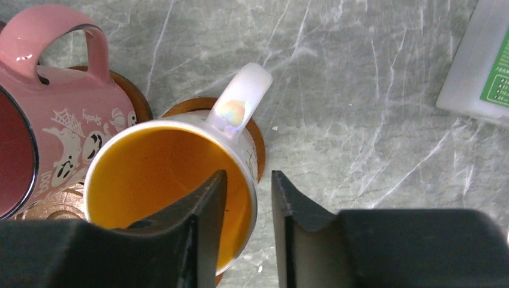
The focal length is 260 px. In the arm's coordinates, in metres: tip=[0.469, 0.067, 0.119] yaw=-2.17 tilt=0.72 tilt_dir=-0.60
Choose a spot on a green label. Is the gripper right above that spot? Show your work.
Green label: at (495, 91)
Where the gripper would land: (249, 175)
Error right in the picture ≈ 0.197 m
Error up in the picture ≈ 0.051 m
Picture right, in the arm's axes = (cos(yaw), sin(yaw)) = (cos(-2.17), sin(-2.17)) = (-0.564, -0.826)
Picture up, in the arm's axes = (-sin(yaw), cos(yaw)) = (0.826, -0.564)
Move = error right × picture right + error up × picture up = 0.197 × (-0.564, -0.826) + 0.051 × (0.826, -0.564) = (-0.069, -0.191) m
Goal = tip + move = (0.469, 0.067) + (-0.069, -0.191) = (0.400, -0.124) m
Distance to move = √((-0.069)² + (-0.191)²) = 0.203 m
Lined up (within 0.02 m)? 0.203 ≥ 0.02, so no
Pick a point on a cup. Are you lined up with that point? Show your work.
Cup: at (159, 158)
Where the gripper would land: (249, 175)
Error right in the picture ≈ -0.064 m
Error up in the picture ≈ 0.003 m
Picture right, in the arm's axes = (cos(yaw), sin(yaw)) = (cos(-2.17), sin(-2.17)) = (-0.564, -0.826)
Picture up, in the arm's axes = (-sin(yaw), cos(yaw)) = (0.826, -0.564)
Move = error right × picture right + error up × picture up = -0.064 × (-0.564, -0.826) + 0.003 × (0.826, -0.564) = (0.039, 0.051) m
Goal = tip + move = (0.469, 0.067) + (0.039, 0.051) = (0.508, 0.118) m
Distance to move = √(0.039² + 0.051²) = 0.064 m
Lined up (within 0.02 m)? 0.064 ≥ 0.02, so no
